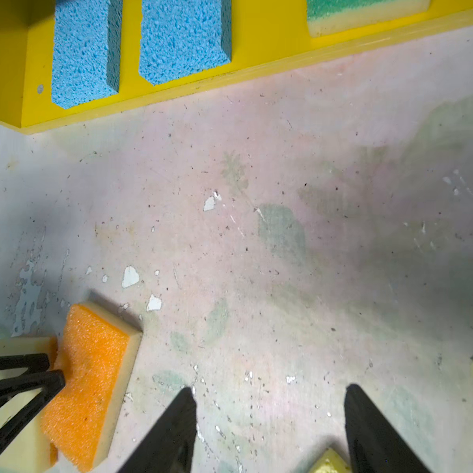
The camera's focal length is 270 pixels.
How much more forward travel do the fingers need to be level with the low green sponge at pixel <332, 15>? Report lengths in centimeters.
The low green sponge at pixel <332, 15> is 14.2 centimeters ahead.

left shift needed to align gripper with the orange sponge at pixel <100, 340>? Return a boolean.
True

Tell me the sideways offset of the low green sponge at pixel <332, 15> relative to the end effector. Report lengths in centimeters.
Something like 4.3 centimeters right.

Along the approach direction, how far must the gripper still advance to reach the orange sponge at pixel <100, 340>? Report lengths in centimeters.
Looks like 10.7 centimeters.

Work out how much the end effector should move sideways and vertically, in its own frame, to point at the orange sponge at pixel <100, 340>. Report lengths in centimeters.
The in-plane displacement from the gripper axis to the orange sponge at pixel <100, 340> amounts to 13.7 centimeters left and 7.8 centimeters down.

